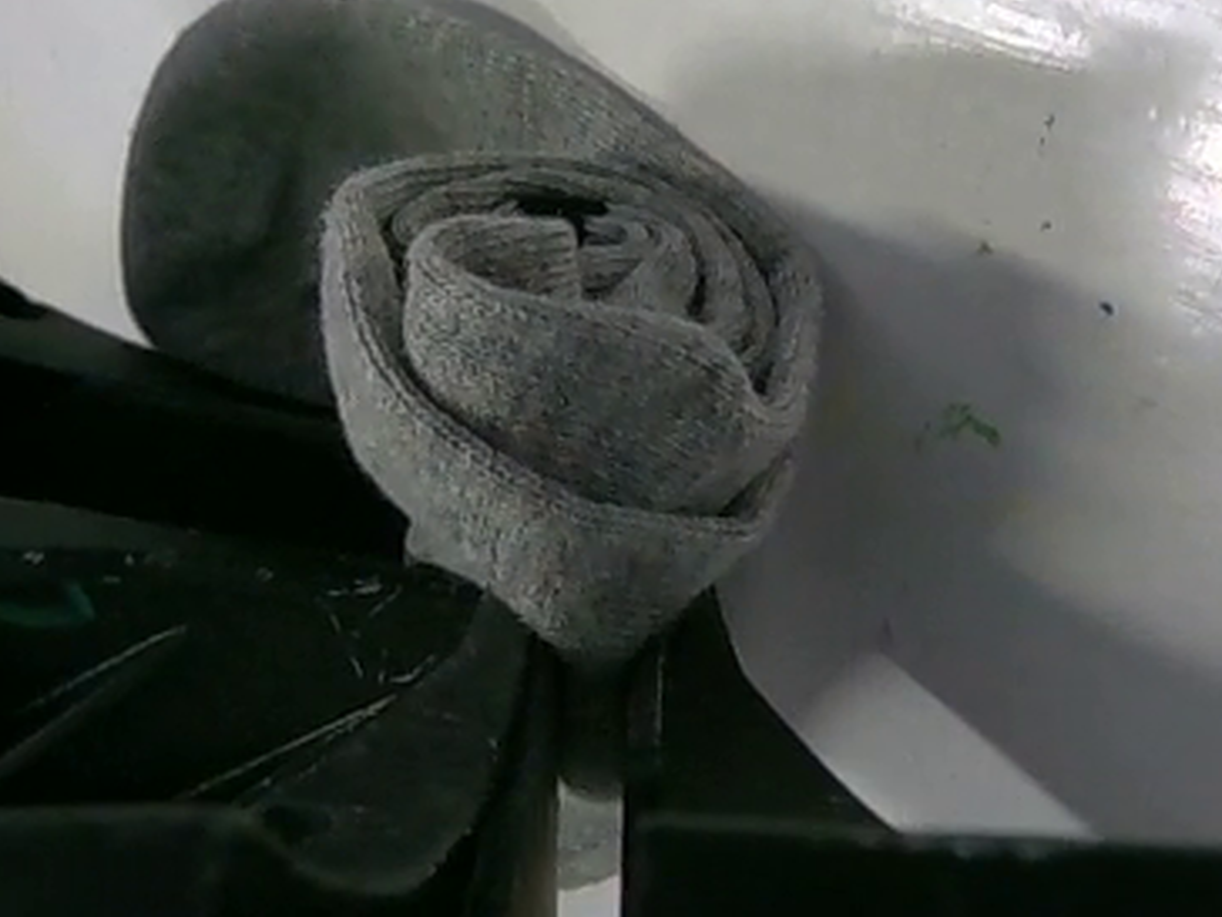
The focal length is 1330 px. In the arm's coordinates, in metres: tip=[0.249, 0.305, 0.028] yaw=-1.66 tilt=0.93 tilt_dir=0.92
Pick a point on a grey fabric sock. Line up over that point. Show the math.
Grey fabric sock: pixel (572, 320)
Where the gripper would land: (738, 520)
Offset right in the picture ≈ 0.015 m (measured in the arm's xy plane; from this camera angle, the point appears left of the landing spot)
Offset up in the picture ≈ 0.038 m
Picture right, in the arm's axes = (cos(yaw), sin(yaw)) = (cos(-1.66), sin(-1.66)) = (-0.089, -0.996)
Picture up, in the arm's axes = (-sin(yaw), cos(yaw)) = (0.996, -0.089)
Move = offset right × picture right + offset up × picture up = 0.015 × (-0.089, -0.996) + 0.038 × (0.996, -0.089) = (0.037, -0.018) m
New position = tip + move = (0.249, 0.305) + (0.037, -0.018) = (0.286, 0.287) m
Distance to move = √(0.037² + (-0.018)²) = 0.041 m
Lined up already (within 0.02 m)? 0.041 ≥ 0.02, so no
